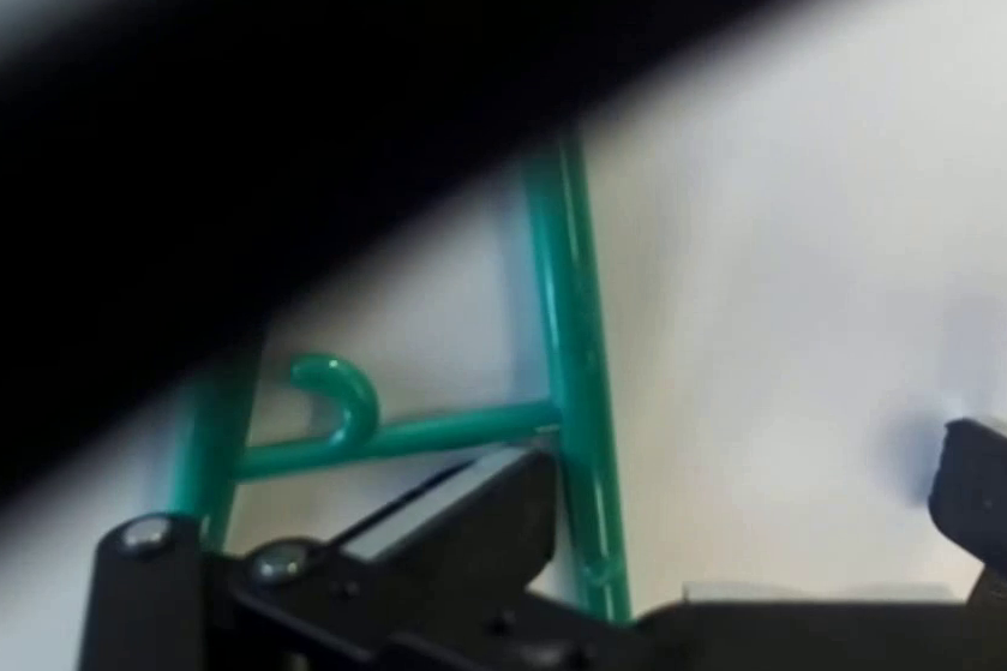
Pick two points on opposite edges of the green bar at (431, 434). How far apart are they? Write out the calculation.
Real size ~ 5.0 cm
Opposite edges: (238, 464), (558, 415)
Apparent size = sqrt((558 - 238)**2 + (464 - 415)**2) = 324 px
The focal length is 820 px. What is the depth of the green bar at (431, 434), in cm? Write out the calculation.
Distance = focal length * real size / apparent size = 820 * 5.0 / 324 = 12.7 cm
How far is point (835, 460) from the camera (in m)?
0.138
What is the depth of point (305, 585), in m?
0.093
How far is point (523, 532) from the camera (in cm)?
12.5
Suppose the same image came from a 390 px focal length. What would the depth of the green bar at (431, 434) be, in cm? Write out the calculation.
Distance = focal length * real size / apparent size = 390 * 5.0 / 324 = 6.0 cm
